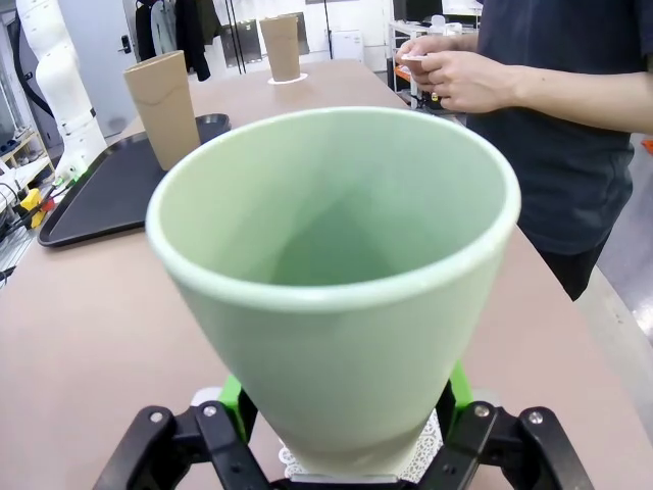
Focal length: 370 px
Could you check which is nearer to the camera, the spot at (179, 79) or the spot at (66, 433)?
The spot at (66, 433) is nearer.
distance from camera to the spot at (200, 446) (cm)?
The spot at (200, 446) sits about 9.0 cm away.
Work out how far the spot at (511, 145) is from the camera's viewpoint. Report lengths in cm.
Looks like 46.3 cm.
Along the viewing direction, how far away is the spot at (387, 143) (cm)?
Depth: 10.4 cm.
